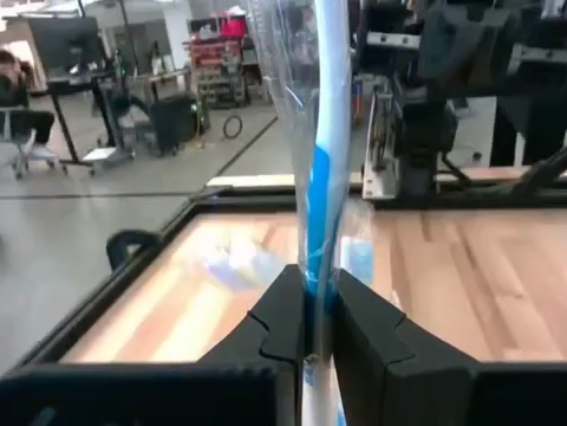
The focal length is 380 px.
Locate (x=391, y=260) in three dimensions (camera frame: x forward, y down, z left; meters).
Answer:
(0.473, 0.059, -0.133)

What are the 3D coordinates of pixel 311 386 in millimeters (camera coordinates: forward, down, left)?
(94, 43, -7)

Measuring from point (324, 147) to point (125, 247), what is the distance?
20.05 inches

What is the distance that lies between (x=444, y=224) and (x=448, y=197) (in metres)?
0.05

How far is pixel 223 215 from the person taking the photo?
0.67m

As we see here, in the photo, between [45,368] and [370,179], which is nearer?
[45,368]

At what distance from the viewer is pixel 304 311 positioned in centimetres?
8.1

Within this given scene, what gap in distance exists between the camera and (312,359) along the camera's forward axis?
0.09 m

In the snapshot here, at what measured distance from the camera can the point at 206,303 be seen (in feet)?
1.43

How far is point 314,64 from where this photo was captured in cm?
9.1

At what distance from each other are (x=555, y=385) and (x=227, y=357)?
42 mm

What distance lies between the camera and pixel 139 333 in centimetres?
40.0

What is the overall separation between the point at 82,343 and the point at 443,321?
367mm

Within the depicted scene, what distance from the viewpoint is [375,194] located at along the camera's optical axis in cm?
58.6

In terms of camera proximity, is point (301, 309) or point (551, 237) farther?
point (551, 237)

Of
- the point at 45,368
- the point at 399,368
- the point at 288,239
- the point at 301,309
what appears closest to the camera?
the point at 45,368

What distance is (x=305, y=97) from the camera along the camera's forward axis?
0.312 ft

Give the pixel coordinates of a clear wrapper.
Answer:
(314,141)
